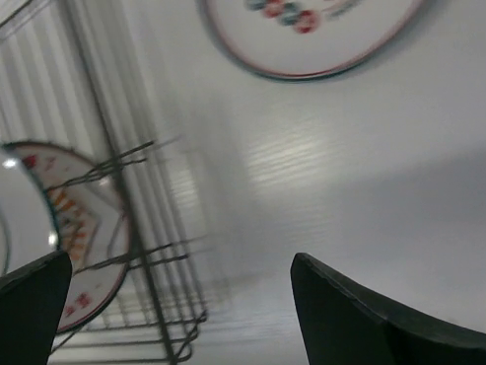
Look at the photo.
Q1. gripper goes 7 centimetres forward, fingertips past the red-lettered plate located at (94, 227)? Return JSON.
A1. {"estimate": false}

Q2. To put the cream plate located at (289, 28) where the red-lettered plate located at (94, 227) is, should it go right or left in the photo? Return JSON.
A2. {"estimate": "left"}

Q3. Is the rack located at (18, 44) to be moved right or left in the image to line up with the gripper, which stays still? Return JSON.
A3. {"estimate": "right"}

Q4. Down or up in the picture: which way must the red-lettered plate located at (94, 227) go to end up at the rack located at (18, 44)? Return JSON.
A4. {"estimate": "up"}

